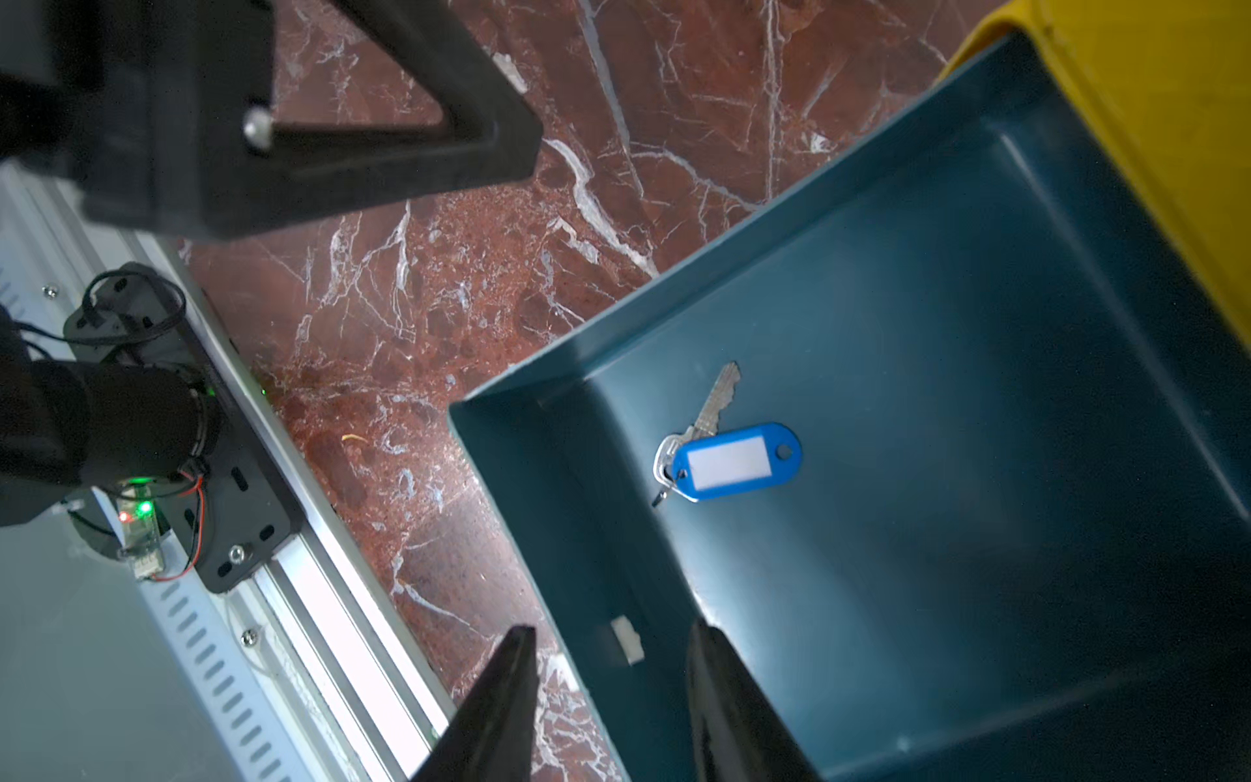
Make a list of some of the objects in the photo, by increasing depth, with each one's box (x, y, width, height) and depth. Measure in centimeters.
1. dark teal box: [450, 37, 801, 743], 15.0 cm
2. key with blue tag: [652, 362, 150, 146], 17.3 cm

